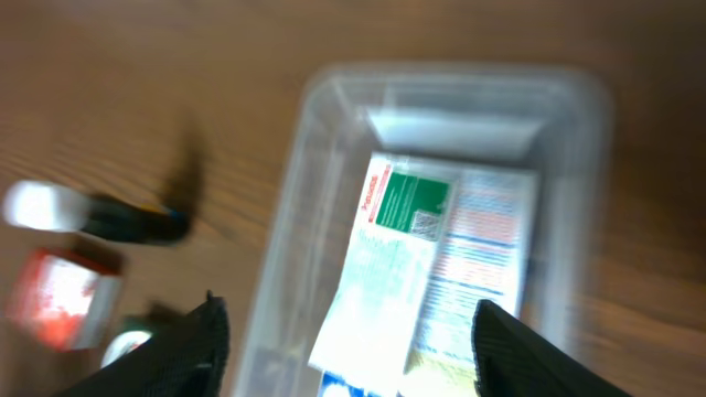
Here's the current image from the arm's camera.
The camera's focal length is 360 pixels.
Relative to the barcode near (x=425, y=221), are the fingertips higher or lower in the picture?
lower
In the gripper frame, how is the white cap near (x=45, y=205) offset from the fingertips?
0.193 m left, 0.027 m down, 0.128 m forward
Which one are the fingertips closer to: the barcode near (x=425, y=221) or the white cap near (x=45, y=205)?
barcode
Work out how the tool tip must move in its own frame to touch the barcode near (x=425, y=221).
0.041 m right, 0.023 m down, 0.102 m forward
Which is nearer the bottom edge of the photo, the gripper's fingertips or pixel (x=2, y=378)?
pixel (x=2, y=378)
